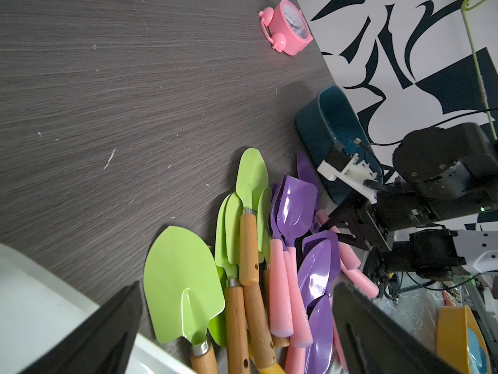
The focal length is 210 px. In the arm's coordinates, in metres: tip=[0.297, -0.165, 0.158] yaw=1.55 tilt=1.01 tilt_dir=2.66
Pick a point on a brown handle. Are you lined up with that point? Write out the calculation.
Brown handle: at (249, 252)
Going straight down, the gripper lands at: (151, 284)
Offset right in the picture: about 0.098 m
Offset up in the picture: about 0.029 m
Picture right, in the arm's axes = (cos(yaw), sin(yaw)) = (cos(1.55), sin(1.55)) = (0.021, 1.000)
Picture up, in the arm's axes = (-sin(yaw), cos(yaw)) = (-1.000, 0.021)
Move = offset right * picture right + offset up * picture up = 0.098 * (0.021, 1.000) + 0.029 * (-1.000, 0.021) = (-0.027, 0.099) m
Target = tip + move = (0.297, -0.165) + (-0.027, 0.099) = (0.270, -0.066) m
Length of the move = sqrt((-0.027)^2 + 0.099^2) = 0.103 m
Lined up (within 0.02 m)? 0.103 >= 0.02, so no
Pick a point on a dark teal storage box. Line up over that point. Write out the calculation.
Dark teal storage box: at (322, 125)
Going straight down, the gripper lands at: (151, 284)
Offset right in the picture: about 0.258 m
Offset up in the picture: about 0.243 m
Picture right, in the arm's axes = (cos(yaw), sin(yaw)) = (cos(1.55), sin(1.55)) = (0.021, 1.000)
Picture up, in the arm's axes = (-sin(yaw), cos(yaw)) = (-1.000, 0.021)
Move = offset right * picture right + offset up * picture up = 0.258 * (0.021, 1.000) + 0.243 * (-1.000, 0.021) = (-0.238, 0.263) m
Target = tip + move = (0.297, -0.165) + (-0.238, 0.263) = (0.059, 0.098) m
Length of the move = sqrt((-0.238)^2 + 0.263^2) = 0.355 m
Lined up to begin with (within 0.02 m)? 0.355 >= 0.02, so no
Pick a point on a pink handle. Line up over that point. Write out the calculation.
Pink handle: at (280, 312)
Going straight down, the gripper lands at: (151, 284)
Offset right in the picture: about 0.130 m
Offset up in the picture: about -0.027 m
Picture right, in the arm's axes = (cos(yaw), sin(yaw)) = (cos(1.55), sin(1.55)) = (0.021, 1.000)
Picture up, in the arm's axes = (-sin(yaw), cos(yaw)) = (-1.000, 0.021)
Move = offset right * picture right + offset up * picture up = 0.130 * (0.021, 1.000) + (-0.027) * (-1.000, 0.021) = (0.030, 0.129) m
Target = tip + move = (0.297, -0.165) + (0.030, 0.129) = (0.327, -0.036) m
Length of the move = sqrt(0.030^2 + 0.129^2) = 0.132 m
Lined up to begin with (within 0.02 m)? 0.132 >= 0.02, so no
